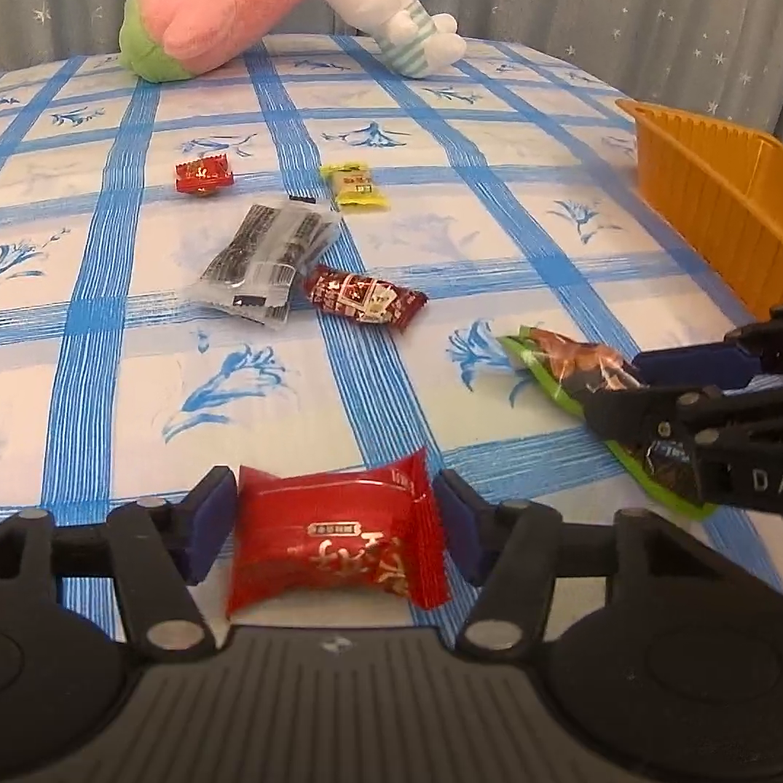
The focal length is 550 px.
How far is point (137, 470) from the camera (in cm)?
17.7
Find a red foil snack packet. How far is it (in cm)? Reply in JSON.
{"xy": [363, 298], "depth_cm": 22.9}
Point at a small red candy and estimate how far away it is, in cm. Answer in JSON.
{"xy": [197, 177], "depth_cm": 29.7}
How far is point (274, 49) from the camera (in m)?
0.57
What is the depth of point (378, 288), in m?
0.23
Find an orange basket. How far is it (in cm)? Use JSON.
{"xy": [756, 210], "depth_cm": 22.8}
